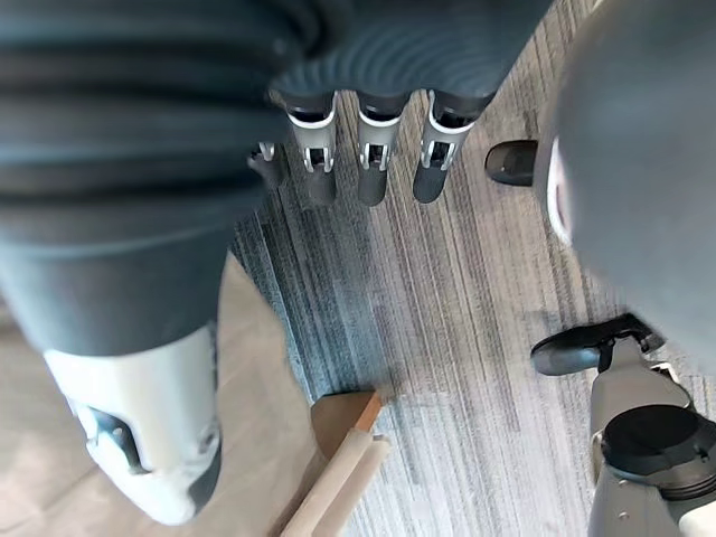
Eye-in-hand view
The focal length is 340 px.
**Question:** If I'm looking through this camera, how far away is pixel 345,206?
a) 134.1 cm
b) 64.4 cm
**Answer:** b

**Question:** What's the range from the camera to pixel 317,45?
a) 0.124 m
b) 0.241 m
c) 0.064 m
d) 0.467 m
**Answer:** c

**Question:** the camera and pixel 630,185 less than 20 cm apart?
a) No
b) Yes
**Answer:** b

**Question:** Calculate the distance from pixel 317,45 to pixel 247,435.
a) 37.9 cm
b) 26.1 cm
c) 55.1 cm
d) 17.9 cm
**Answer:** a

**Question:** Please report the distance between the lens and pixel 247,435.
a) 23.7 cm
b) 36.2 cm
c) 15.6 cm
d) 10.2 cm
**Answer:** b

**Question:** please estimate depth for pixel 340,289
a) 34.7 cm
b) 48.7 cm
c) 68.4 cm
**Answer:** c

